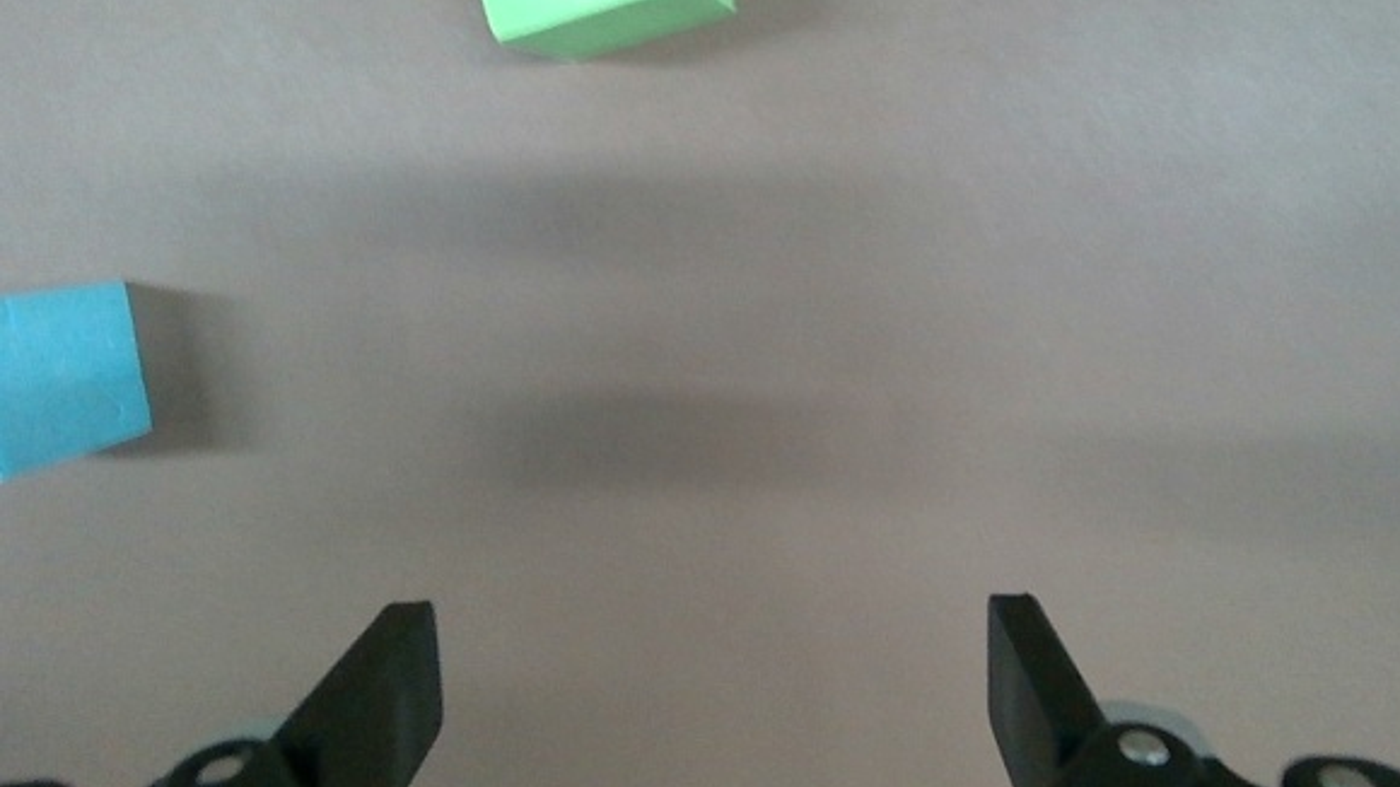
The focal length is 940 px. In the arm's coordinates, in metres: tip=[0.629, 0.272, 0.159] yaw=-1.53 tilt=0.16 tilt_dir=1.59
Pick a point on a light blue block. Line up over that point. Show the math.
Light blue block: pixel (68, 377)
Spot straight below the gripper: (816, 389)
Error right in the picture ≈ -0.261 m
Error up in the picture ≈ 0.006 m
Picture right, in the arm's axes = (cos(yaw), sin(yaw)) = (cos(-1.53), sin(-1.53)) = (0.041, -0.999)
Picture up, in the arm's axes = (-sin(yaw), cos(yaw)) = (0.999, 0.041)
Move = error right × picture right + error up × picture up = -0.261 × (0.041, -0.999) + 0.006 × (0.999, 0.041) = (-0.005, 0.261) m
Goal = tip + move = (0.629, 0.272) + (-0.005, 0.261) = (0.624, 0.533) m
Length of the move = √((-0.005)² + 0.261²) = 0.261 m
Already lined up (within 0.02 m)? 0.261 ≥ 0.02, so no
